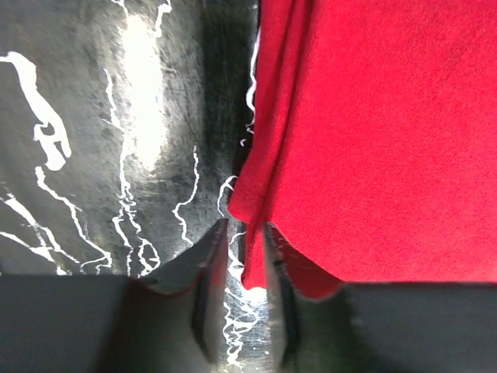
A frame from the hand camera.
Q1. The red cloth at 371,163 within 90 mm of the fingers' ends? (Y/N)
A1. Y

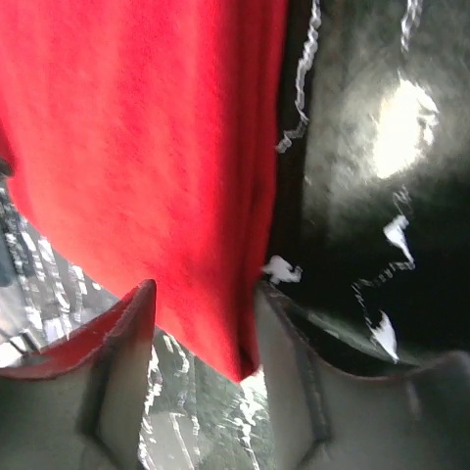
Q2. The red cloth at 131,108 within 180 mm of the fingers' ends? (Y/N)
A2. Y

